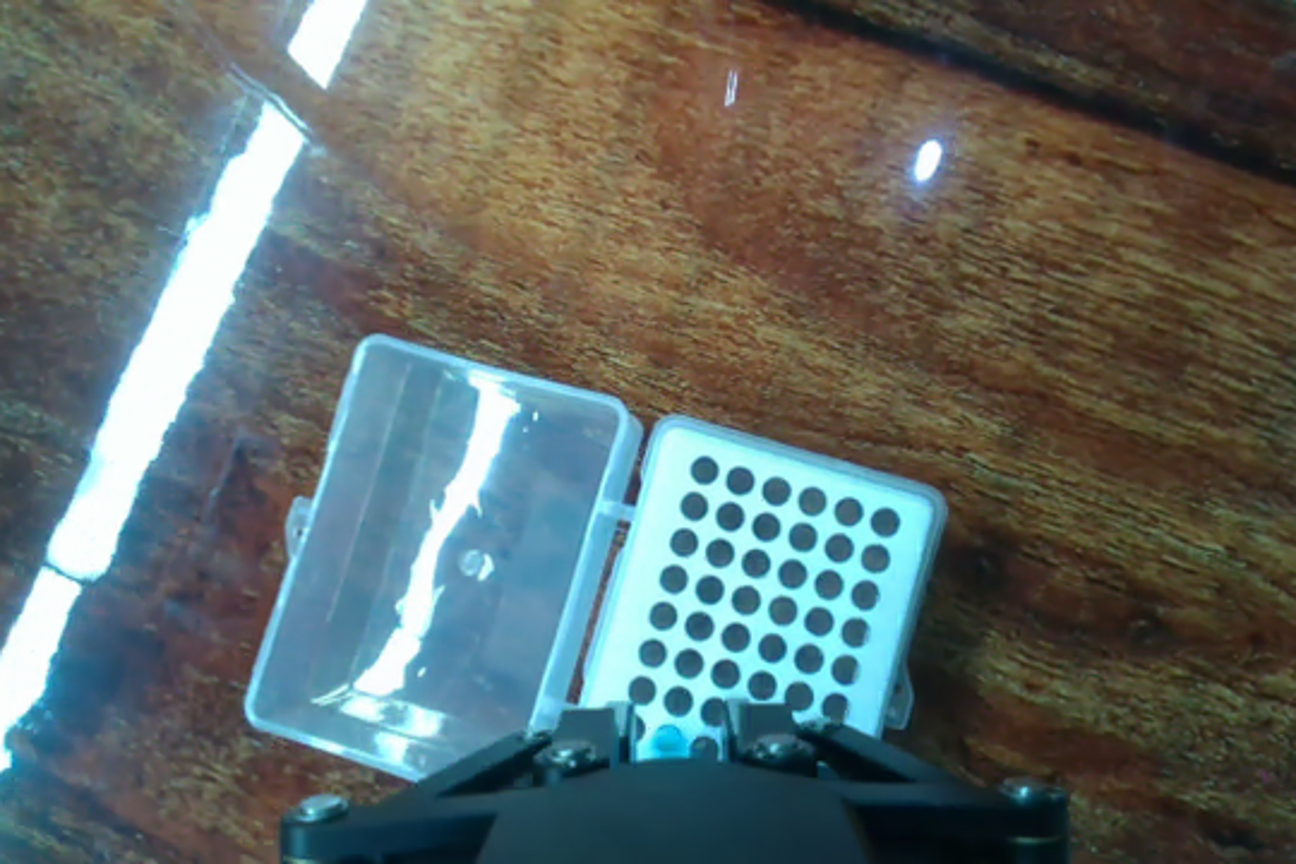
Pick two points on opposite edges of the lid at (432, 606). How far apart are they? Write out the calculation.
Real size ≈ 13.1 cm
Opposite edges: (386, 768), (499, 371)
Size in the image = √((499 − 386)² + (768 − 371)²) = 413 px
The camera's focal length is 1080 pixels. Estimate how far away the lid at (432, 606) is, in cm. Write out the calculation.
Depth = focal length × real size / size in the image = 1080 × 13.1 / 413 = 34.3 cm
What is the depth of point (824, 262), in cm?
36.4
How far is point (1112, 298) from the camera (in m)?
0.362
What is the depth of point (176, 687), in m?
0.354
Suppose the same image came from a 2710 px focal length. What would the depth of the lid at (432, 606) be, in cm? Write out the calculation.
Depth = focal length × real size / size in the image = 2710 × 13.1 / 413 = 86.0 cm
